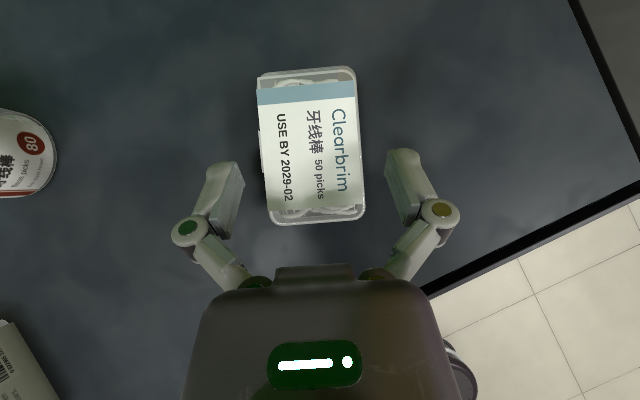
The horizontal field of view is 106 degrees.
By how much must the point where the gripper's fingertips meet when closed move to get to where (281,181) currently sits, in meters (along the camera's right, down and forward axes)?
(-0.017, 0.007, 0.011)

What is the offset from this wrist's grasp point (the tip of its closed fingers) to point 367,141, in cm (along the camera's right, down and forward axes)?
(3.2, -1.9, 3.0)

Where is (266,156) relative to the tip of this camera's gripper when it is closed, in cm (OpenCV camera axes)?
(-2.5, -0.7, 1.0)

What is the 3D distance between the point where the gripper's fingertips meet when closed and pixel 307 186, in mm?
14

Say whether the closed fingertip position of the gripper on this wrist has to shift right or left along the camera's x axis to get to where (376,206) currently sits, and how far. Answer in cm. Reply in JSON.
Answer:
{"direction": "right", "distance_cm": 3.8}

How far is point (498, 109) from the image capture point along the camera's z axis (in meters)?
0.147

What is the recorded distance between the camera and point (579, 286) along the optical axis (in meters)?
1.258

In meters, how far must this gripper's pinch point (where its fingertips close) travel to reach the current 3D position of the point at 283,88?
0.045

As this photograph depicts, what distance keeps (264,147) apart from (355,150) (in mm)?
48

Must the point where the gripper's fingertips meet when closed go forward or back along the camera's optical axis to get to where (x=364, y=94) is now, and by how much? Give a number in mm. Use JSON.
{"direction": "forward", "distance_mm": 29}

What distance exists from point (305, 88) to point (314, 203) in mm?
60

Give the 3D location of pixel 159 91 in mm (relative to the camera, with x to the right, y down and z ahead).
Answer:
(-98, -66, 150)

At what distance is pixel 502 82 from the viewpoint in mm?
146

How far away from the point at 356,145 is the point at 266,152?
47 mm

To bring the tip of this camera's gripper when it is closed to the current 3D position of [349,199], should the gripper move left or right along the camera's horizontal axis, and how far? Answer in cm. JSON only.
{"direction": "right", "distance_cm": 1.9}

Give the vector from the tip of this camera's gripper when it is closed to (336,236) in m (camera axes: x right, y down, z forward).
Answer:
(0.014, 0.039, 0.034)

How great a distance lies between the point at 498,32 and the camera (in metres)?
0.144

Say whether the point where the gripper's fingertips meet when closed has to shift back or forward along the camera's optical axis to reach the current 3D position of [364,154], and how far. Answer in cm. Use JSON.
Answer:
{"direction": "forward", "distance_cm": 3.1}

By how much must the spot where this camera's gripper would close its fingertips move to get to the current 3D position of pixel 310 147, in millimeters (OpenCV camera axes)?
(-2, -11, 9)

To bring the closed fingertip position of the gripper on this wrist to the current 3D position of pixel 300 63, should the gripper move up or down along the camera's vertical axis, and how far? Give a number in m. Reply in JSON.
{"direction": "up", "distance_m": 0.066}
